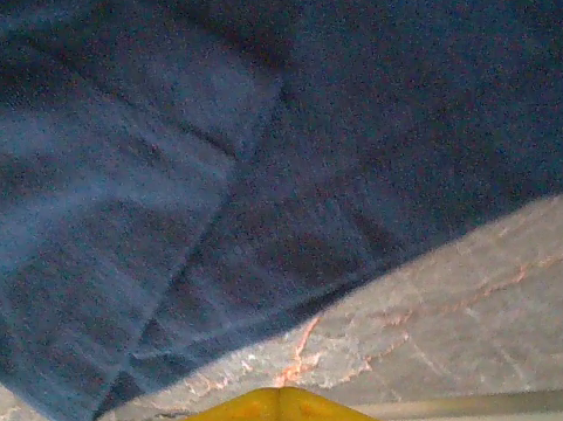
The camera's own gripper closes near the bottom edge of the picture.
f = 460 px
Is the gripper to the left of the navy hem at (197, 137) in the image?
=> No
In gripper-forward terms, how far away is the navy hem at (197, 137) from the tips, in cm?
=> 3.7cm ahead.
